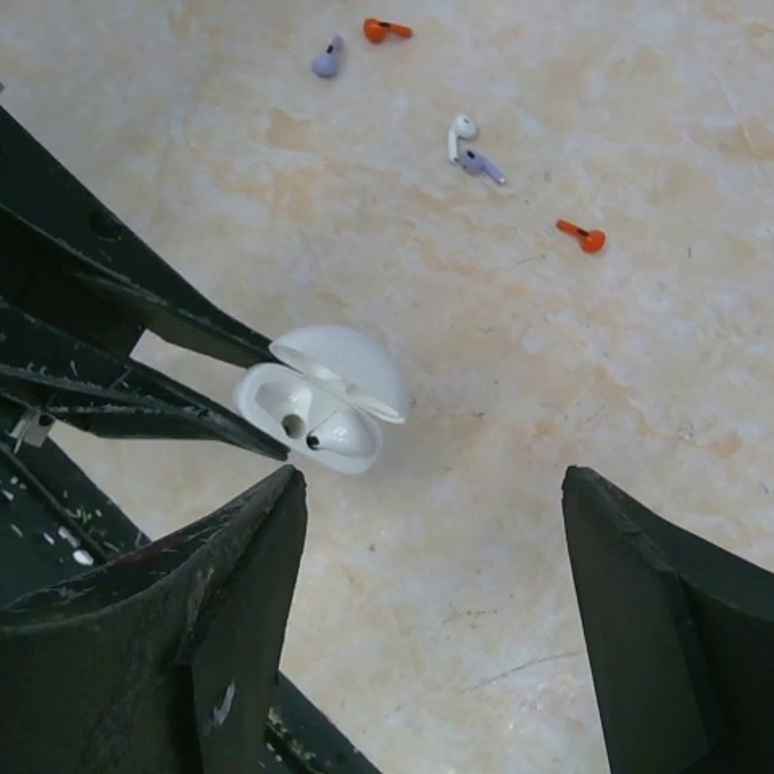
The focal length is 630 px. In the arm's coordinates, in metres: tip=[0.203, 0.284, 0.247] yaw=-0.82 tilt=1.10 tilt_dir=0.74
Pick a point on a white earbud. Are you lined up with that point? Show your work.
White earbud: at (463, 128)
Spot straight below the gripper: (430, 515)
Gap right in the image ≈ 0.019 m
Gap up in the image ≈ 0.249 m
Image right, in the arm's axes = (cos(yaw), sin(yaw)) = (cos(-0.82), sin(-0.82)) = (0.682, -0.731)
Image up, in the arm's axes = (-sin(yaw), cos(yaw)) = (0.731, 0.682)
Move = gap right · image right + gap up · image up = 0.019 · (0.682, -0.731) + 0.249 · (0.731, 0.682) = (0.195, 0.156) m
Target = tip + move = (0.203, 0.284) + (0.195, 0.156) = (0.398, 0.440) m
Length of the move = √(0.195² + 0.156²) = 0.250 m
Lined up (within 0.02 m)? 0.250 ≥ 0.02, so no
